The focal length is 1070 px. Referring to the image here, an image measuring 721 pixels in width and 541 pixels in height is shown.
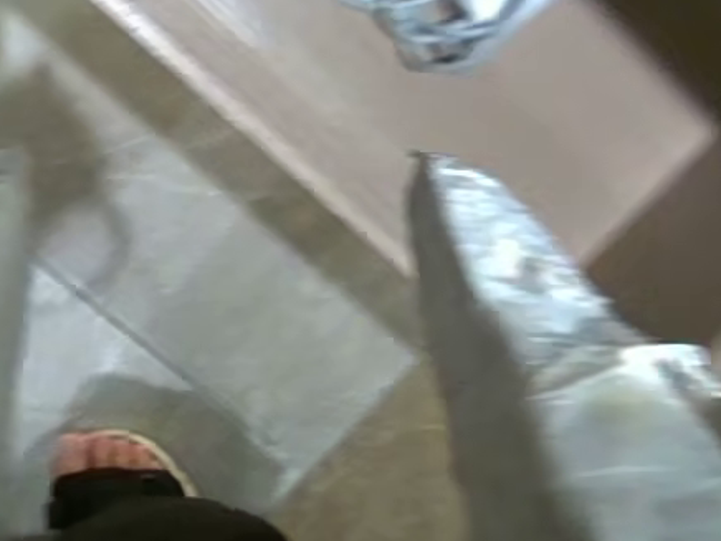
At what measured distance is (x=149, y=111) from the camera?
71.6 centimetres

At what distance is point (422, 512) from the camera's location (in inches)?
29.21

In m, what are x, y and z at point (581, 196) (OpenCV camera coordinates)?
(0.108, -0.039, 0.576)

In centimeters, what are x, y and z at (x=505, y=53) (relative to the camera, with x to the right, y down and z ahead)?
(6.7, -10.6, 53.8)

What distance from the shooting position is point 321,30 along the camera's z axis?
0.509 m

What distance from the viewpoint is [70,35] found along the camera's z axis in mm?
687

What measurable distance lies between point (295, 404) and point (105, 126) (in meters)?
0.262

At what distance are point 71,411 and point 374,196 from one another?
1.140 feet

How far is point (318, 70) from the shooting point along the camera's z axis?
1.689ft

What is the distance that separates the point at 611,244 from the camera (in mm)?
590

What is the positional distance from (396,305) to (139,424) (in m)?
0.215

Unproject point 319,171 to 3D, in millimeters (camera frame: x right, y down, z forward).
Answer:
(-22, -49, 532)

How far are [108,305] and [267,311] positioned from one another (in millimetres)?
120

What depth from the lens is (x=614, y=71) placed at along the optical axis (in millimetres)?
558

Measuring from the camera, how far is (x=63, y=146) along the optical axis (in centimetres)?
70.7

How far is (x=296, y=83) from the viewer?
51.3cm
